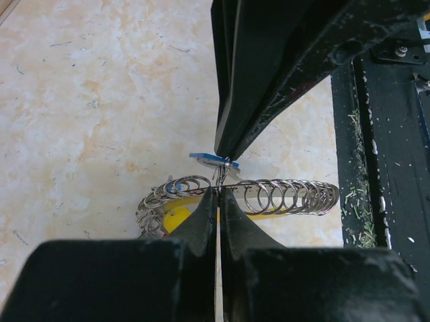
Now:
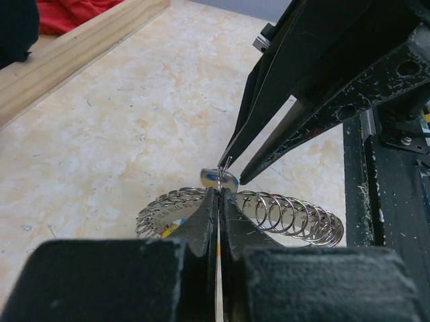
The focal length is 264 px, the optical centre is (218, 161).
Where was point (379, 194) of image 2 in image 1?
[371, 123]
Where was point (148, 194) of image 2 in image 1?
[116, 172]
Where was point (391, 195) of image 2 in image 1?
[384, 121]
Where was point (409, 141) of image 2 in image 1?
[405, 52]
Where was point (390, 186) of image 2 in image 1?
[383, 111]
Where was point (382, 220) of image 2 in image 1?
[376, 152]
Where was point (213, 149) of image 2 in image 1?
[181, 102]
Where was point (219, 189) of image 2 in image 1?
on the gripper
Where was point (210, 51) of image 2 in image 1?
out of view
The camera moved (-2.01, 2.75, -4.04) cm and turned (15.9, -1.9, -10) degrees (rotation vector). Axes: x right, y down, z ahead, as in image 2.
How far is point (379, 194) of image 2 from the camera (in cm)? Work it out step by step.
In image 1: (371, 123)
Lens distortion: small
With the camera's turn undone = (371, 123) rotated by (-15.9, 1.9, 10) degrees = (383, 225)
Parallax in y = 225 - 194 = 31 px
Pixels from centre = 225 - 161 = 64 px
Depth = (focal length * move down - pixels from centre * move ahead) / parallax = (264 * 2.75 - 64 * (-4.04)) / 31 = (726 - (-258.56)) / 31 = 984.56 / 31 = 31.8 cm
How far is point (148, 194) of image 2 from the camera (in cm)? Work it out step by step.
In image 1: (116, 172)
Lens distortion: small
With the camera's turn undone = (116, 172) rotated by (-15.9, 1.9, 10) degrees = (115, 229)
Parallax in y = 229 - 194 = 35 px
Pixels from centre = 229 - 161 = 68 px
Depth = (focal length * move down - pixels from centre * move ahead) / parallax = (264 * 2.75 - 68 * (-4.04)) / 35 = (726 - (-274.72)) / 35 = 1000.72 / 35 = 28.6 cm
